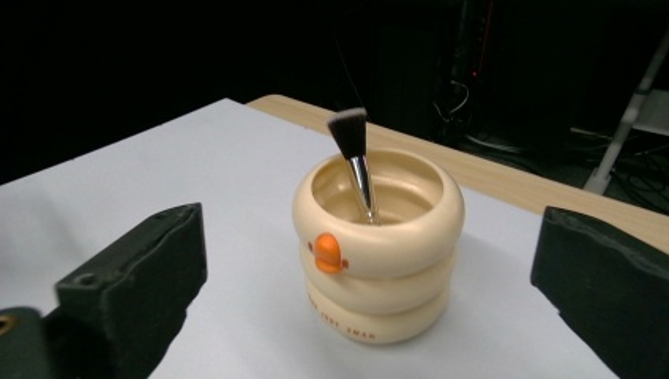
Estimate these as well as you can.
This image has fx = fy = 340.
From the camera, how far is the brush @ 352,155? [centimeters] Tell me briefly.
Measured from the camera, the brush @ 352,155 is 22.0 cm away.
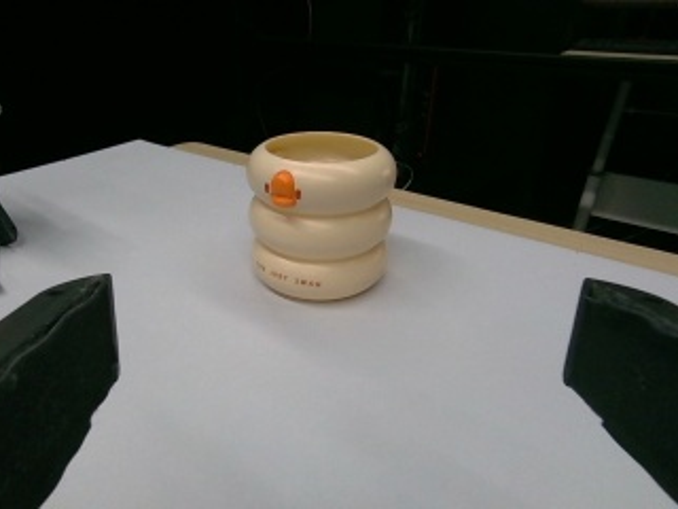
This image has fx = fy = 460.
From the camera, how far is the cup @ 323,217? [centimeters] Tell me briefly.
Measured from the camera, the cup @ 323,217 is 29.0 cm away.
